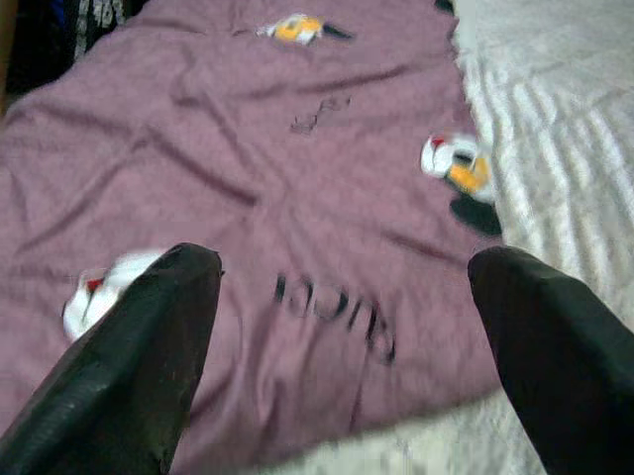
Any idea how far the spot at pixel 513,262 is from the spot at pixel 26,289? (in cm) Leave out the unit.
29.8

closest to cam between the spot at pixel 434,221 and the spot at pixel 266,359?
spot at pixel 266,359

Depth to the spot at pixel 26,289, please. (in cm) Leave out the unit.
26.5

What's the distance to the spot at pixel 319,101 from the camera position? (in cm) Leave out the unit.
44.8

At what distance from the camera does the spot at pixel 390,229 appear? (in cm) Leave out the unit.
31.9

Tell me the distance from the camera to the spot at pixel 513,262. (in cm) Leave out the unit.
8.5

